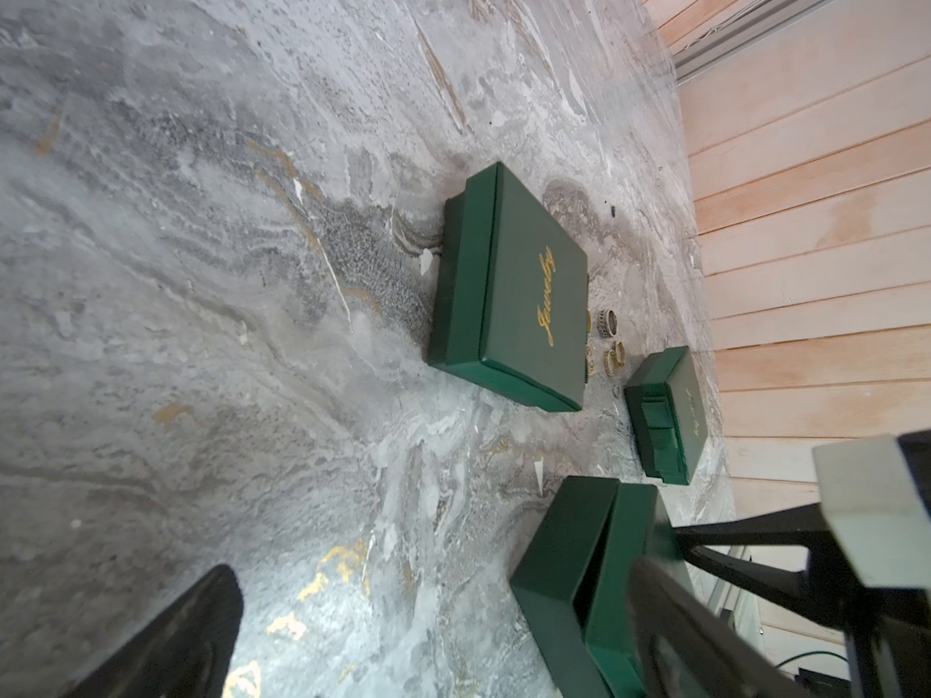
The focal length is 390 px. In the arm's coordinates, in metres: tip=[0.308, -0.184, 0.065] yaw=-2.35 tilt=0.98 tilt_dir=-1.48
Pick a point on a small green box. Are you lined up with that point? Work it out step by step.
Small green box: at (664, 416)
Spot straight below the gripper: (328, 543)
Gap right in the picture ≈ 0.265 m
Gap up in the picture ≈ 0.051 m
Picture right, in the arm's axes = (cos(yaw), sin(yaw)) = (cos(-2.35), sin(-2.35)) = (-0.703, -0.711)
Picture up, in the arm's axes = (-sin(yaw), cos(yaw)) = (0.711, -0.703)
Move = gap right · picture right + gap up · picture up = 0.265 · (-0.703, -0.711) + 0.051 · (0.711, -0.703) = (-0.150, -0.224) m
Goal = tip + move = (0.308, -0.184) + (-0.150, -0.224) = (0.158, -0.408) m
Distance to move = √((-0.150)² + (-0.224)²) = 0.270 m
Lined up (within 0.02 m)? 0.270 ≥ 0.02, so no
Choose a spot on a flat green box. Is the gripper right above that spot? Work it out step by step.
Flat green box: at (514, 289)
Spot straight below the gripper: (328, 543)
Gap right in the picture ≈ 0.059 m
Gap up in the picture ≈ 0.089 m
Picture right, in the arm's axes = (cos(yaw), sin(yaw)) = (cos(-2.35), sin(-2.35)) = (-0.703, -0.711)
Picture up, in the arm's axes = (-sin(yaw), cos(yaw)) = (0.711, -0.703)
Move = gap right · picture right + gap up · picture up = 0.059 · (-0.703, -0.711) + 0.089 · (0.711, -0.703) = (0.022, -0.105) m
Goal = tip + move = (0.308, -0.184) + (0.022, -0.105) = (0.330, -0.289) m
Distance to move = √(0.022² + (-0.105)²) = 0.107 m
Lined up (within 0.02 m)? 0.107 ≥ 0.02, so no
